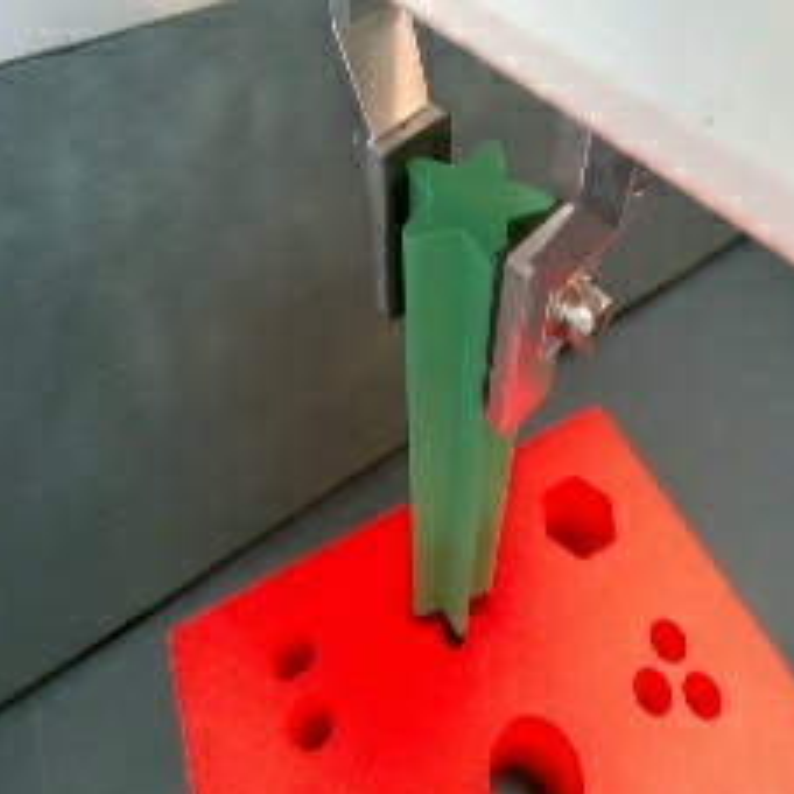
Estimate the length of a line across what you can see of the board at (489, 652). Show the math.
Actual size ~ 25.4 cm
Endpoints: (173, 652), (774, 652)
Size in pixels = 774 - 173 = 601 px
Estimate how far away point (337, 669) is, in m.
0.227
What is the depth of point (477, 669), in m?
0.227
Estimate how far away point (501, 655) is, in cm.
22.9
